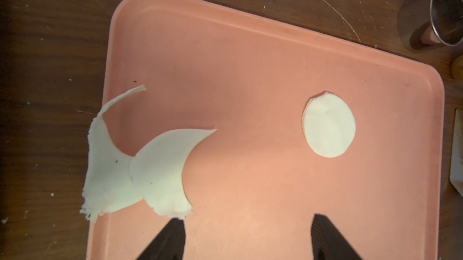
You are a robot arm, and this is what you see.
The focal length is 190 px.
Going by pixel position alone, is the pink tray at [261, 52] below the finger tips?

no

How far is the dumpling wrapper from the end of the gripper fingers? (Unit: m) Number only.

0.158

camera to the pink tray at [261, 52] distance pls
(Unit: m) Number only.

0.191

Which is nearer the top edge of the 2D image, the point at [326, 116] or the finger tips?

the point at [326, 116]

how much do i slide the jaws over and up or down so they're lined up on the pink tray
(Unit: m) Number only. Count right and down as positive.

[+0.023, -0.050]

